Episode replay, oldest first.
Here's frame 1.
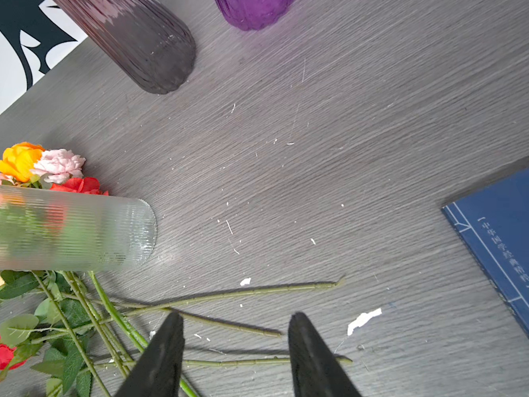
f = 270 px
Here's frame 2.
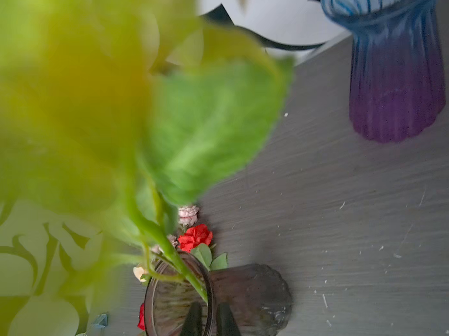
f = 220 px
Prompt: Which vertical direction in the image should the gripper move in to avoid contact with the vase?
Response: Down

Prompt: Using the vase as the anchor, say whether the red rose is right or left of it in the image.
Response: Left

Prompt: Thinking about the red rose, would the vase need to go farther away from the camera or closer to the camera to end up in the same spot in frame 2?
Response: Farther

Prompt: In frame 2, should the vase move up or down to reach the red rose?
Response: Down

